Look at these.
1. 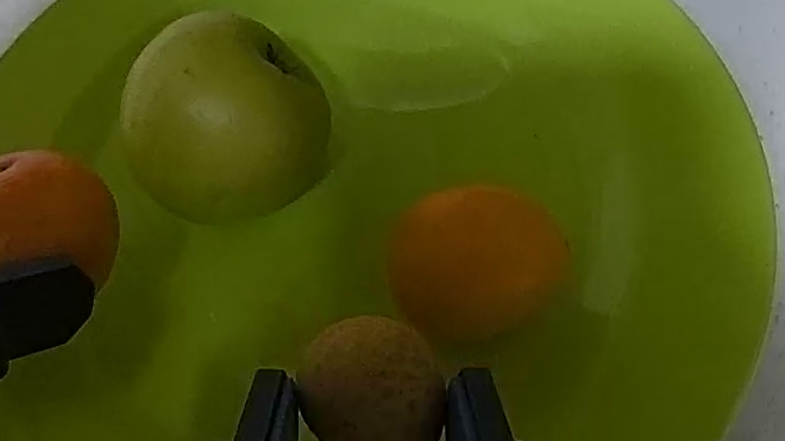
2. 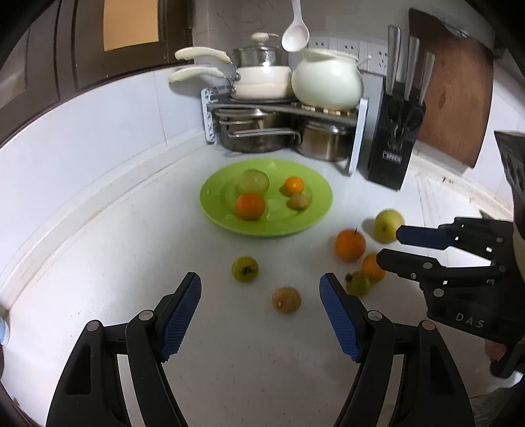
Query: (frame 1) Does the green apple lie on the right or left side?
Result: Left
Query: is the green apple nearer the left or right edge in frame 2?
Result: Right
